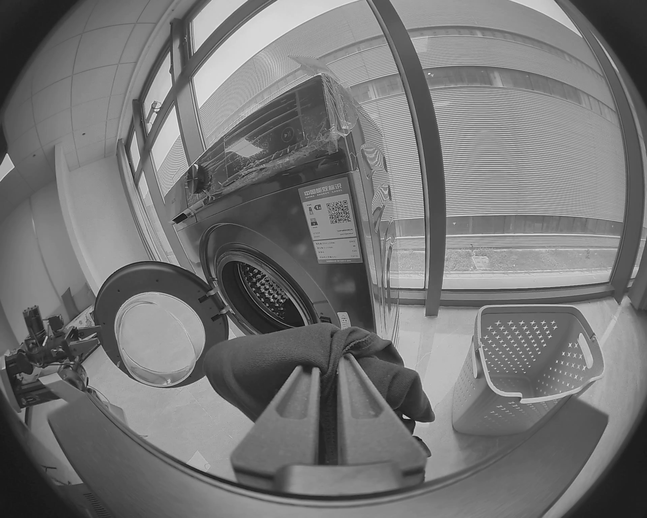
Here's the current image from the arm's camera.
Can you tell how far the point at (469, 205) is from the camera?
593 millimeters, roughly.
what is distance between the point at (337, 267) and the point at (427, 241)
That's roughly 654 millimeters.
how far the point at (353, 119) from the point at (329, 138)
Approximately 52 millimeters.
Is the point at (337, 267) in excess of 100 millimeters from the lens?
Yes.
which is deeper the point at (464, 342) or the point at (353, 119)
The point at (464, 342) is more distant.
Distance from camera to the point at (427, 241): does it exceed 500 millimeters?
Yes.
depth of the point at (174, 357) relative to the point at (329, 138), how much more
Looks like 220 millimeters.
